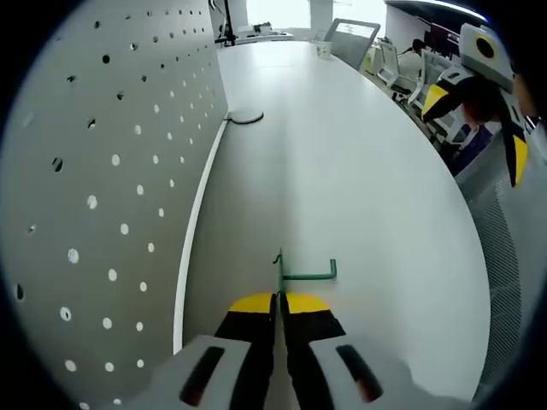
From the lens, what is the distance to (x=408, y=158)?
0.196 meters

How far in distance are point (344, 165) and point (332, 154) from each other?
2.2 centimetres

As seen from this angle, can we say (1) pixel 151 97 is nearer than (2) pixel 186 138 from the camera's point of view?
Yes

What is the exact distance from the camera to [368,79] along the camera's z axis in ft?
8.440

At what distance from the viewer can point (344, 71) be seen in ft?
1.388

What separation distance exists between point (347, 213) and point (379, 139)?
14.7 cm

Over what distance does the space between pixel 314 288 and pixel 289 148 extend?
15.6 centimetres

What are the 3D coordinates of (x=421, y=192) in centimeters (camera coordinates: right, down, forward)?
(17.6, -2.0, 16.5)

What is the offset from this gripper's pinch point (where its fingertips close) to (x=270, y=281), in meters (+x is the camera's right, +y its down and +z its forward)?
(-0.001, 0.004, 0.005)

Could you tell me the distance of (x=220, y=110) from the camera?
0.221 metres

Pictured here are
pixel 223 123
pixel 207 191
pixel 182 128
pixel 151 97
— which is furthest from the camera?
pixel 223 123

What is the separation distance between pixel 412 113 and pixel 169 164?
8.754 feet

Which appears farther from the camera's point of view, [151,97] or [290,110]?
[290,110]

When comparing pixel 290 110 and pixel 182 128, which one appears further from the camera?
pixel 290 110

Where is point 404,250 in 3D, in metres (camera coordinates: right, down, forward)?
(0.119, 0.038, 0.132)

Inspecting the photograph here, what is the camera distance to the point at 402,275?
12.1 cm

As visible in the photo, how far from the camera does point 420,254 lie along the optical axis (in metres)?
0.127

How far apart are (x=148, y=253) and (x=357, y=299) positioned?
150mm

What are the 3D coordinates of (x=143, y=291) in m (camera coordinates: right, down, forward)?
(-0.079, 0.049, 0.078)

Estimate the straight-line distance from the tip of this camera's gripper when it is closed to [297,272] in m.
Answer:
0.021

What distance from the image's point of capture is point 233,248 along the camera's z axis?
0.145 meters

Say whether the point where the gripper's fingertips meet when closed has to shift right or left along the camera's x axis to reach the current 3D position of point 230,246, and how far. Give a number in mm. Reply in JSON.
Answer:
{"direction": "left", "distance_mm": 35}

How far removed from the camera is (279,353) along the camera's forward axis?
0.099 meters

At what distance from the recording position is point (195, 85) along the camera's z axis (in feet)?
0.450

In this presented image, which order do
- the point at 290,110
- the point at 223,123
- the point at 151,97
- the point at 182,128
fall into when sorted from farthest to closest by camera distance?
the point at 290,110 → the point at 223,123 → the point at 182,128 → the point at 151,97

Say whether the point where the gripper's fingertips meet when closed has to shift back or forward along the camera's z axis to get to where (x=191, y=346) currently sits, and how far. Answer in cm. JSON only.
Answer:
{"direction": "back", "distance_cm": 7.6}

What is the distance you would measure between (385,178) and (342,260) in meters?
0.114
